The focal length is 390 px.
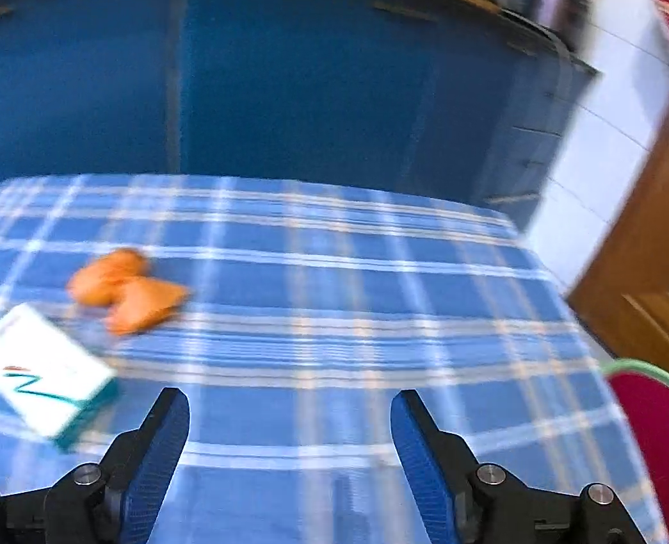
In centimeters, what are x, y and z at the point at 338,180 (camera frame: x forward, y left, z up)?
(73.6, -0.9, 17.3)

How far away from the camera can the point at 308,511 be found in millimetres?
161

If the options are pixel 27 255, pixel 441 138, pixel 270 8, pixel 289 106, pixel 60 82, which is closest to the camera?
pixel 27 255

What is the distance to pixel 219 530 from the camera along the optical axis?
0.144 m

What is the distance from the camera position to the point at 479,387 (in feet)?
0.776

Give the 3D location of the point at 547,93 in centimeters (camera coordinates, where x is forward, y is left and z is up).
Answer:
(93.2, -61.9, 50.9)

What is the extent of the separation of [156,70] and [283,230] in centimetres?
31.0

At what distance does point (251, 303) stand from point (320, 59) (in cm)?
45.6

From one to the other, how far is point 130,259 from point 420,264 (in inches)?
8.75

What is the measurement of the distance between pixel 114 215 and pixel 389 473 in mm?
288

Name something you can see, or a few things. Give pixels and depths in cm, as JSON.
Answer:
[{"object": "checked-cloth table", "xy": [302, 316], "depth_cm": 25.4}, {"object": "white-and-teal carton", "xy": [40, 382], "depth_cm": 15.5}]

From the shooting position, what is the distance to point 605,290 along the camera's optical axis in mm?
1112

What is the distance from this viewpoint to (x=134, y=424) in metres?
0.173

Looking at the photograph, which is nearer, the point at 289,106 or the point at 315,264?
the point at 315,264

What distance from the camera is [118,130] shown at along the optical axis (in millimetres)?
446

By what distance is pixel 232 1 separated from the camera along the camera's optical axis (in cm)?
41.6

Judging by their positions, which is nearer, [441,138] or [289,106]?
[289,106]

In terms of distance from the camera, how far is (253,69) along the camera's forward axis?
1.641 feet
